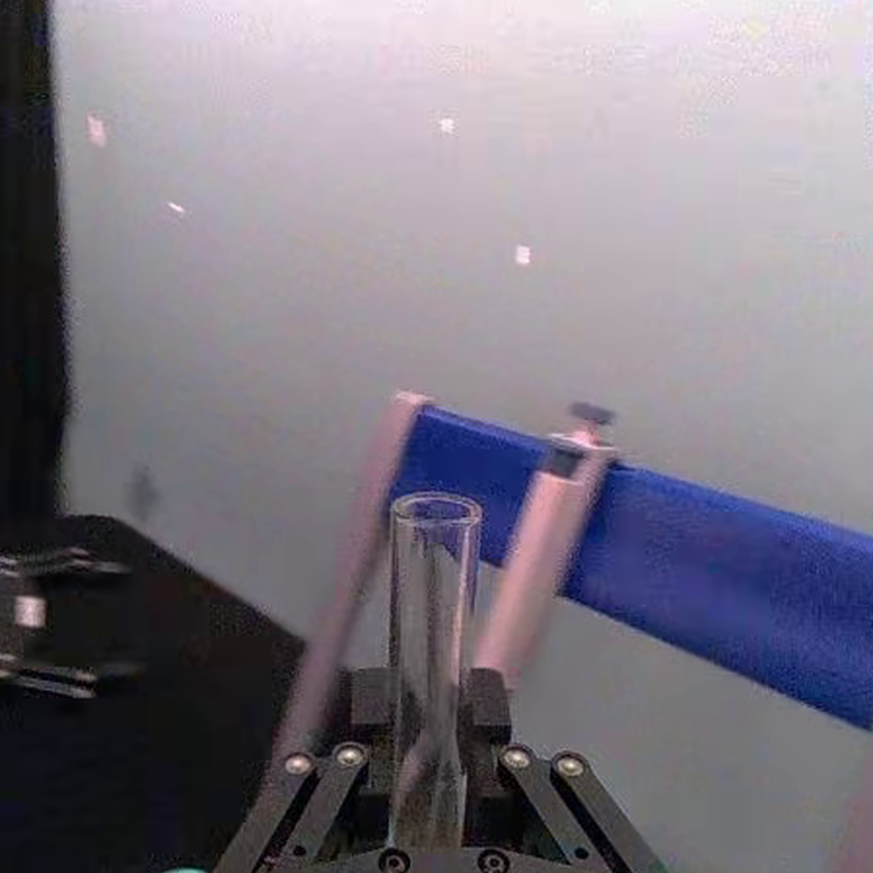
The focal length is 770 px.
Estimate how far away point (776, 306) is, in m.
0.401
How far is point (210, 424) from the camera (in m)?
0.790
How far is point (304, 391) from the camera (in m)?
0.679
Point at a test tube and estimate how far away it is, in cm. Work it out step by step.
Location: (420, 780)
Edge pixels: (392, 669), (468, 670)
Apparent span = sqrt((468 - 392)^2 + (670 - 669)^2) = 76 px
Physical span ≈ 1.4 cm
Distance = focal length * physical span / apparent span = 770 * 1.4 / 76 = 14.2 cm
